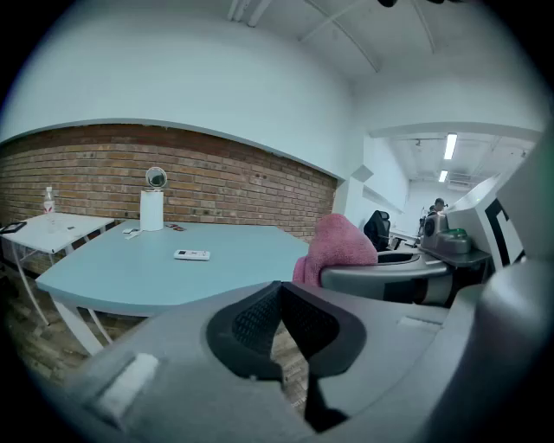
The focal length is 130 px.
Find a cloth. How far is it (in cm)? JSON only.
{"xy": [339, 249], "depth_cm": 11.0}
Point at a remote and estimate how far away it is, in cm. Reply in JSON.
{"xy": [191, 254], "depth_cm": 41.3}
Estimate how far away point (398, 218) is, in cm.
343.9
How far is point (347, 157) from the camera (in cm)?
151.3
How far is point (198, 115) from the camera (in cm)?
64.8
